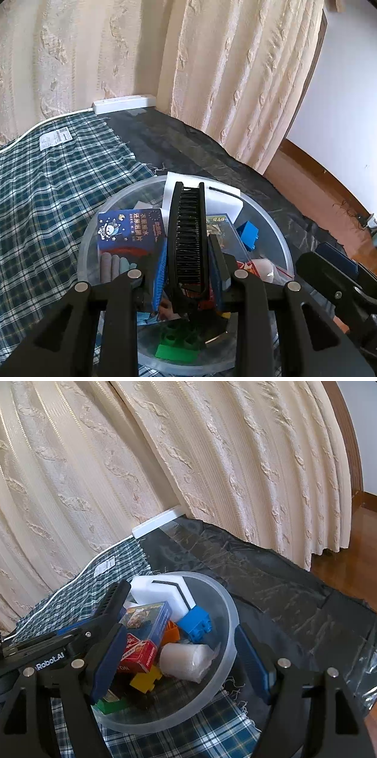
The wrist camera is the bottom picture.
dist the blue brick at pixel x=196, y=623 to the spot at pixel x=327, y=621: 0.145 m
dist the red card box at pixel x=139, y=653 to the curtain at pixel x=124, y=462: 0.562 m
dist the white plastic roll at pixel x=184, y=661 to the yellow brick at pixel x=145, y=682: 0.049 m
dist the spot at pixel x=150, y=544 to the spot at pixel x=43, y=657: 0.436 m
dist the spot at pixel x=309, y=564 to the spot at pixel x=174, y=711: 1.123 m
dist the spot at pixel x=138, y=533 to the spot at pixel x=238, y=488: 0.357 m
